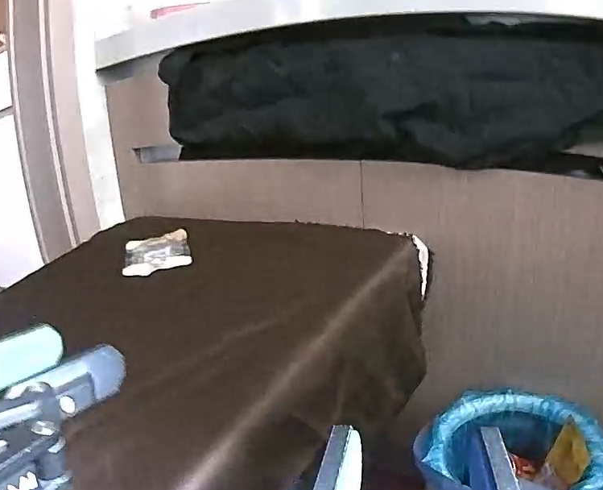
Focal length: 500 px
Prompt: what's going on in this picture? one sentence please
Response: a robot gripper's fingers reach in near a table covered with a dark brown cloth that has a small crumpled wrapper on it, with a blue-lined bin off to the right.

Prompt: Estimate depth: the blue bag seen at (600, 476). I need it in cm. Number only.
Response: 45

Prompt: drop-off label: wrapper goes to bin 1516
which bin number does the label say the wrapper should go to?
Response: bin 1516

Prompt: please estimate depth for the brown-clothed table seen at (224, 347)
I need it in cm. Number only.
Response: 42

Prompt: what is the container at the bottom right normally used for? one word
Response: trash

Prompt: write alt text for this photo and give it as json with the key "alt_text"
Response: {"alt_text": "a small crumpled wrapper on a brown cloth-covered table, with a blue-lined bin beside it and gripper fingers in the foreground"}

